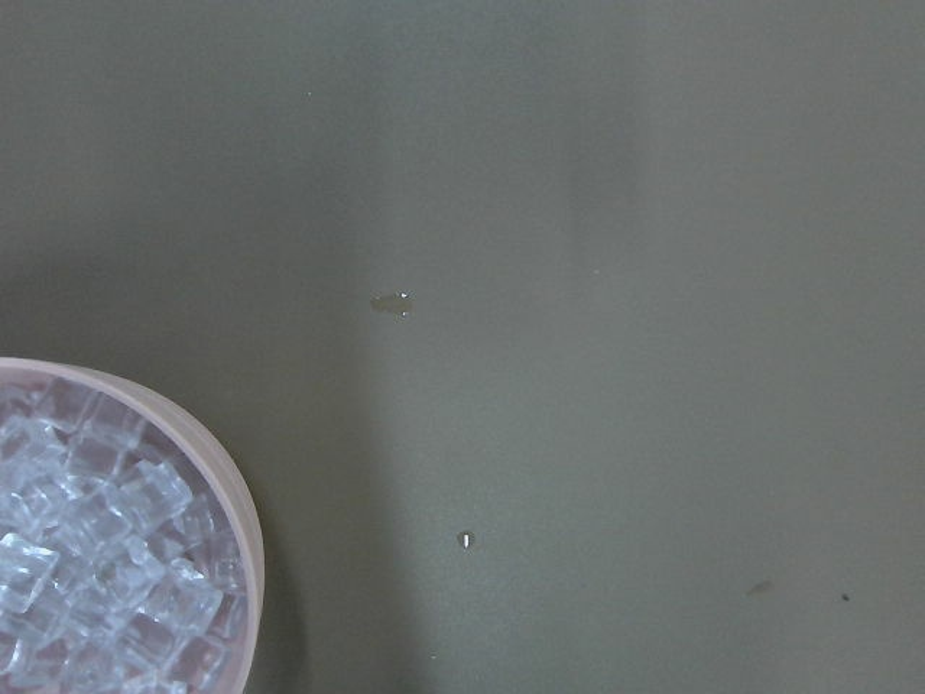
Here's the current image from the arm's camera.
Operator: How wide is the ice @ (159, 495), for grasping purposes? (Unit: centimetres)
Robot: 2.8
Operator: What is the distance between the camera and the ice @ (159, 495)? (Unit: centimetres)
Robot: 31.0
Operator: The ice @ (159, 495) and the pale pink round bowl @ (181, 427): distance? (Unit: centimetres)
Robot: 5.3
